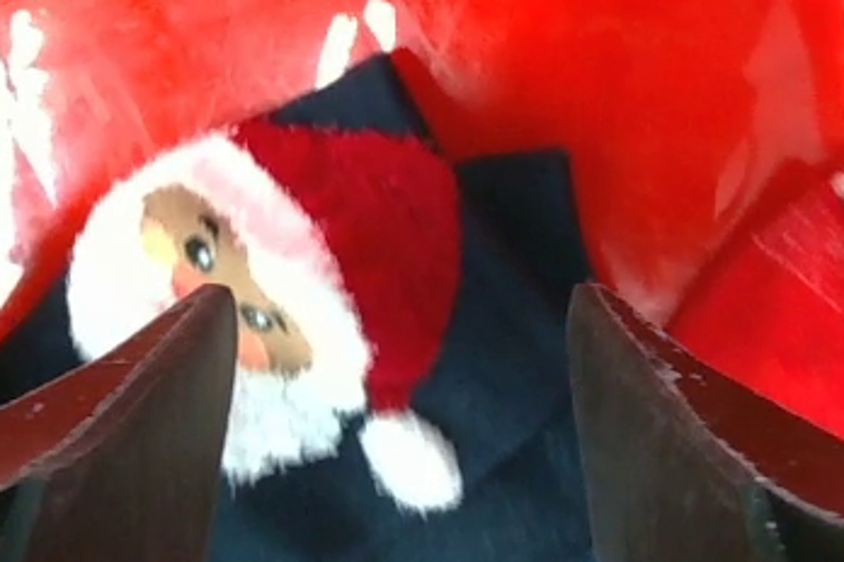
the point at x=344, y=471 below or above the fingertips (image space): Below.
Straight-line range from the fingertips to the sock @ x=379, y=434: 0.03 m.
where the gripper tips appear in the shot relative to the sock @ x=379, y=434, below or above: Above.
